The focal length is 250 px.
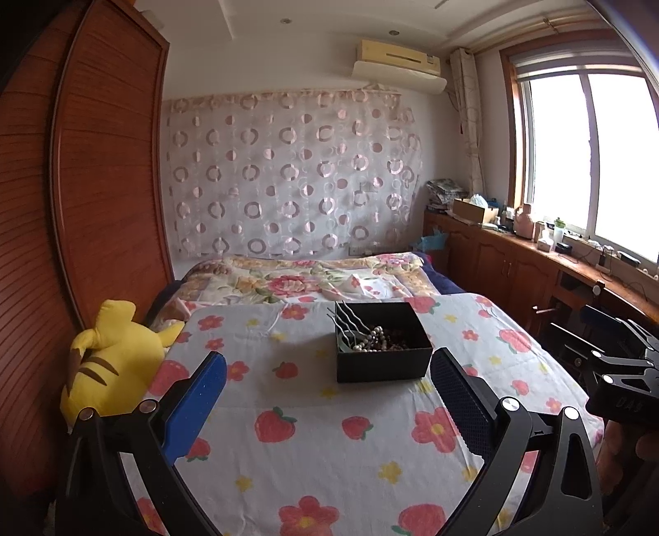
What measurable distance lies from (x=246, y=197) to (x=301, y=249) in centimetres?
67.0

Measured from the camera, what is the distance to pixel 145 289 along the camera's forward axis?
934mm

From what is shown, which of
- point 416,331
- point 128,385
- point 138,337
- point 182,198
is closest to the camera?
point 416,331

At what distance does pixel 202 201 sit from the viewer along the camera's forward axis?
6.244 feet

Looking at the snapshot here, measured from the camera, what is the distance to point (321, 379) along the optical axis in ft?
1.10

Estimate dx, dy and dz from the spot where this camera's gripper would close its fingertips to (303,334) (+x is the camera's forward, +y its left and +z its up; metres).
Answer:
(0.302, 0.043, -0.059)

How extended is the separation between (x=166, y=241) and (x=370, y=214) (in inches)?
66.19

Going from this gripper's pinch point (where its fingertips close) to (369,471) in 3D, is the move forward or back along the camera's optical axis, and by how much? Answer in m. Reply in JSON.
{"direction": "forward", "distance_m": 0.075}

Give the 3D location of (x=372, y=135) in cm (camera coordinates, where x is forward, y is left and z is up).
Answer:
(191.9, -38.2, 126.6)

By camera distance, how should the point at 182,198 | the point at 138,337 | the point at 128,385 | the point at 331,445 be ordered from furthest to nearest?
the point at 182,198, the point at 138,337, the point at 128,385, the point at 331,445

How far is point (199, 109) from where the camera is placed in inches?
62.11

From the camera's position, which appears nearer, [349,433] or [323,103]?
[349,433]

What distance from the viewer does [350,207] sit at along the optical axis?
7.114 feet

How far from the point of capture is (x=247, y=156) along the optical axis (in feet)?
6.03

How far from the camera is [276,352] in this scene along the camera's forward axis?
0.39 metres

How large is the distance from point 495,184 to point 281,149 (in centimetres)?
185.4

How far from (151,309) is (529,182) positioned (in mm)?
2675

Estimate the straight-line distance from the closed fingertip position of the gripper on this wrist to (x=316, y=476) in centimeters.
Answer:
17.9

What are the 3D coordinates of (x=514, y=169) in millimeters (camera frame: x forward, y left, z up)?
(1474, -1488, 889)

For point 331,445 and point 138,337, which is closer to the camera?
point 331,445

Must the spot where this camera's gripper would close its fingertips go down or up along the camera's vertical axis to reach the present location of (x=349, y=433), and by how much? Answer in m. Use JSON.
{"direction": "down", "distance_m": 0.141}

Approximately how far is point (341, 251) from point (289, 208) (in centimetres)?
61.6

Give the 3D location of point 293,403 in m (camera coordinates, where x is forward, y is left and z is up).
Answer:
(0.295, 0.045, -0.156)

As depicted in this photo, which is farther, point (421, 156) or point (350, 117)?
point (421, 156)

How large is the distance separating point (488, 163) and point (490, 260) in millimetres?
983

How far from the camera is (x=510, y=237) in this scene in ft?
4.46

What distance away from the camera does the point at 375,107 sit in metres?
1.82
